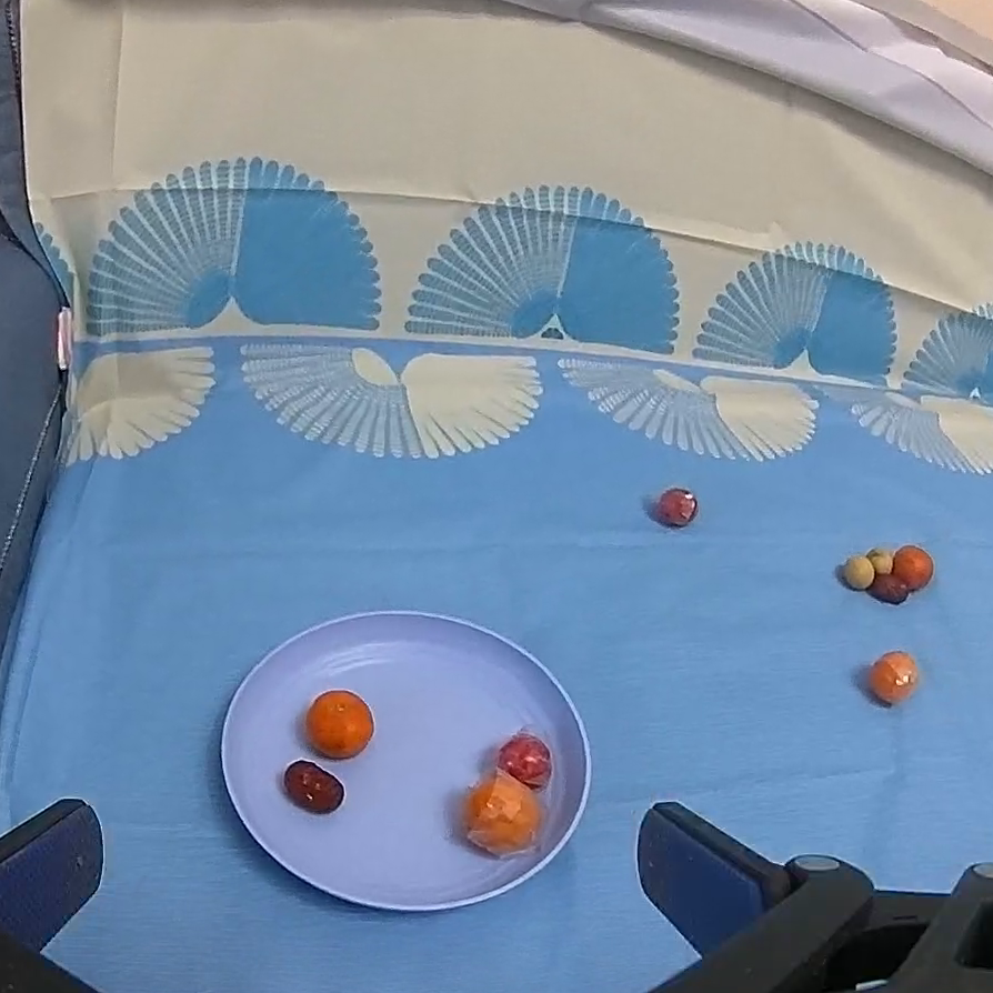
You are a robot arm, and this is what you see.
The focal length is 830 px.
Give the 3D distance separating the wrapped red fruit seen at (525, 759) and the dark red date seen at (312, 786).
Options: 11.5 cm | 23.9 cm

11.5 cm

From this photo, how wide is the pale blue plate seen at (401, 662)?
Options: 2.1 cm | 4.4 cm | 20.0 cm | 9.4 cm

20.0 cm

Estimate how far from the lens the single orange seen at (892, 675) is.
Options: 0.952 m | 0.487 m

0.487 m

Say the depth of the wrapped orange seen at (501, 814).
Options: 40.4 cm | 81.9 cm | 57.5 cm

40.4 cm

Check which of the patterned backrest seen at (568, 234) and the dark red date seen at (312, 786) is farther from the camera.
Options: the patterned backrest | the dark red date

the patterned backrest

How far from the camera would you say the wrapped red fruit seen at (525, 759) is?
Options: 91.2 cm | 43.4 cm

43.4 cm

